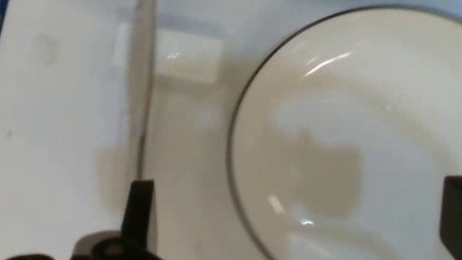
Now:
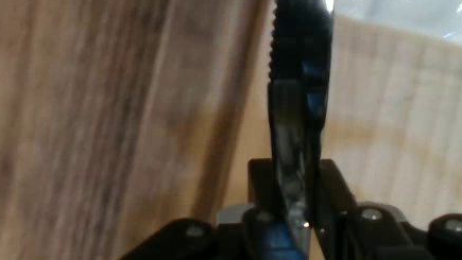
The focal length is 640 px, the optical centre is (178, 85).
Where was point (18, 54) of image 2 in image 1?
out of view
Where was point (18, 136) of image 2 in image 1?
out of view
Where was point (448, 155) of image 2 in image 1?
out of view
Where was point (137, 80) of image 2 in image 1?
out of view
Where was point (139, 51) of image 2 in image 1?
out of view
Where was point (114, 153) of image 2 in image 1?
out of view
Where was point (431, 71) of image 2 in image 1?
out of view
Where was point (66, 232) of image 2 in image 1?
out of view
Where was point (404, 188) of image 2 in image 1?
out of view
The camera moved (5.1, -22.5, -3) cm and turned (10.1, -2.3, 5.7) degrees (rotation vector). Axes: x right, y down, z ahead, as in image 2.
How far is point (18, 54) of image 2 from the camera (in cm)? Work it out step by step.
Match in image 1: out of view, so can't triangulate
Depth ≈ 37.4 cm
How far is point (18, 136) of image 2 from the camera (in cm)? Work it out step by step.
Match in image 1: out of view, so can't triangulate
Depth ≈ 36.9 cm
